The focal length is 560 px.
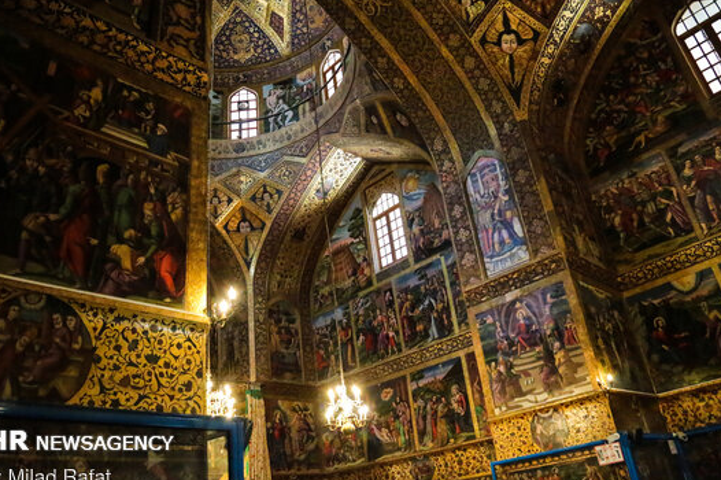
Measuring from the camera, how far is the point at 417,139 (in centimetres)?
1300

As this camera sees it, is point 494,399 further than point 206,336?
Yes

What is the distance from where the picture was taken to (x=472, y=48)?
432 inches

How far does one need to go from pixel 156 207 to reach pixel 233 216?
1136cm

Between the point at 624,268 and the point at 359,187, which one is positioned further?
the point at 359,187

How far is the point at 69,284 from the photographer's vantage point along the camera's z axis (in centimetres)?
387

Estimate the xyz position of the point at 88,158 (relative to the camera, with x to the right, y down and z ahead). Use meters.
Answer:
(-2.21, -0.66, 4.45)

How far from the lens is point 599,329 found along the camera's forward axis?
936 cm

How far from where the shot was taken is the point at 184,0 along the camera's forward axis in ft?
18.7

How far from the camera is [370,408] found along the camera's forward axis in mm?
13948

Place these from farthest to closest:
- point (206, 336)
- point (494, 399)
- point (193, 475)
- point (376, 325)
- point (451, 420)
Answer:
point (376, 325)
point (451, 420)
point (494, 399)
point (206, 336)
point (193, 475)

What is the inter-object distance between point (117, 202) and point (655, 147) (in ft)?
32.9

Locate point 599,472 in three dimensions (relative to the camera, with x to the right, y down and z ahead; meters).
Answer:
(3.41, 3.31, 8.21)

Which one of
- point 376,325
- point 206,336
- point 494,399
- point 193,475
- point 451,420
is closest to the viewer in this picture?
point 193,475

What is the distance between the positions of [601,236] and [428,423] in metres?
5.46

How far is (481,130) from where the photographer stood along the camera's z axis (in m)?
11.2

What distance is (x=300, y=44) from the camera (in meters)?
16.0

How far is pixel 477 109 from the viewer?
36.8 ft

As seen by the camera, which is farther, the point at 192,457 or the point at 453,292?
the point at 453,292

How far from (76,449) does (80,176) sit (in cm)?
233

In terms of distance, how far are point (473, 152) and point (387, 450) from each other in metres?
7.17

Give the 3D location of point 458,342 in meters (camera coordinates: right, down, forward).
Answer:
(2.16, 2.26, 12.53)

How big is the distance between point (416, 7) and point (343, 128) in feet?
12.9
